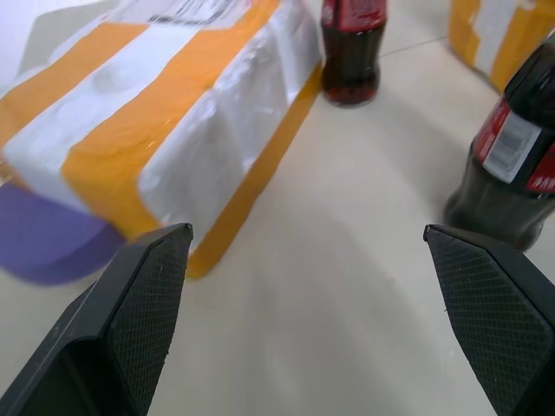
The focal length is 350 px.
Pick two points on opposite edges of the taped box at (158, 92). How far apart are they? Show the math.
True span ≈ 17.6 cm
Edge pixels: (64, 43), (281, 156)
Apparent span = √((281 - 64)² + (156 - 43)²) = 245 px
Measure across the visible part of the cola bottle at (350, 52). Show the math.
True span ≈ 4.3 cm
Edge pixels: (326, 52), (378, 52)
Apparent span = 378 - 326 = 52 px
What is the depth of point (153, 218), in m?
0.180
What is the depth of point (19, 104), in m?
0.212
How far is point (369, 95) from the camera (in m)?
0.312
